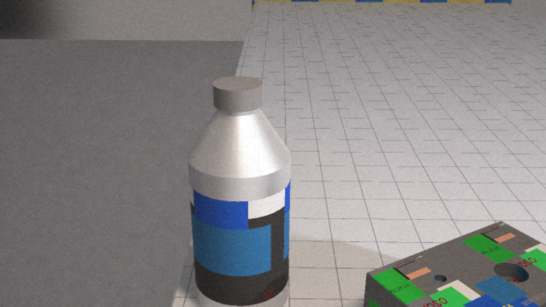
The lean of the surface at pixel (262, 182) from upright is 0°.
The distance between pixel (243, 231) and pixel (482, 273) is 5.6 inches.
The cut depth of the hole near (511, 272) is 0.4 inches.
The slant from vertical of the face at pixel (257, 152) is 33°.
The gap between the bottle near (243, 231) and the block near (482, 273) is 2.3 inches.
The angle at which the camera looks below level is 24°.
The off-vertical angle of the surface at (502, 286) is 90°.
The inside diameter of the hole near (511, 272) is 0.8 inches.
